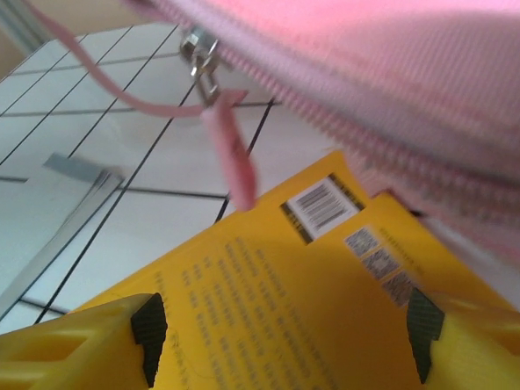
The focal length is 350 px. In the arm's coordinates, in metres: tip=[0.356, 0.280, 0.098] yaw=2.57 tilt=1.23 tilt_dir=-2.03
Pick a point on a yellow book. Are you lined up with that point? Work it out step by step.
Yellow book: pixel (287, 293)
Going straight down, the gripper lands at: (336, 377)
Offset right in the image ≈ -0.019 m
Offset up in the image ≈ 0.039 m
Image right, in the arm's axes = (cos(yaw), sin(yaw)) = (cos(2.57), sin(2.57)) = (-0.841, 0.541)
Image up, in the arm's axes = (-sin(yaw), cos(yaw)) = (-0.541, -0.841)
Move = offset right × image right + offset up × image up = -0.019 × (-0.841, 0.541) + 0.039 × (-0.541, -0.841) = (-0.005, -0.043) m
New position = tip + move = (0.356, 0.280) + (-0.005, -0.043) = (0.351, 0.237) m
Length of the move = √((-0.005)² + (-0.043)²) = 0.043 m
Lined up (within 0.02 m)? 0.043 ≥ 0.02, so no
